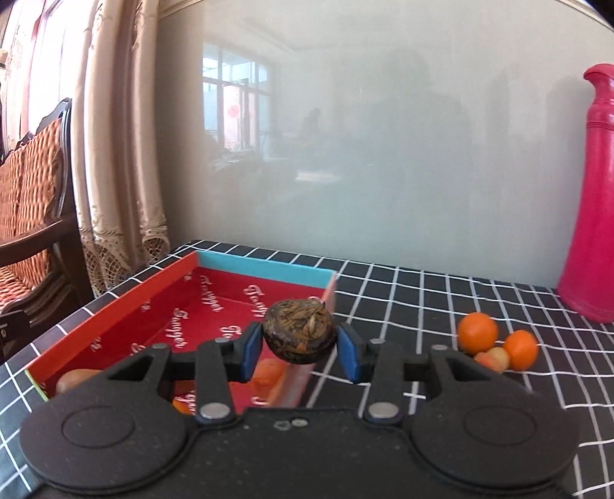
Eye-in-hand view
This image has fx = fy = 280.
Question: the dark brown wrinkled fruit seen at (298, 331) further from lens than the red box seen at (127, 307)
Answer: No.

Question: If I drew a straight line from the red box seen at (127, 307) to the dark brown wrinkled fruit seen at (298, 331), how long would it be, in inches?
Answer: Approximately 7.6 inches.

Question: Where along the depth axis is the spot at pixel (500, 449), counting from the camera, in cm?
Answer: Approximately 3.7 centimeters.

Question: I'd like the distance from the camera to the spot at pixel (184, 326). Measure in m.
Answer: Approximately 0.281 meters.

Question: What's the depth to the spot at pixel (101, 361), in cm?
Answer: Approximately 19.4 centimeters.

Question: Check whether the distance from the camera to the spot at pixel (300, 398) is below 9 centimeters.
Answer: No.

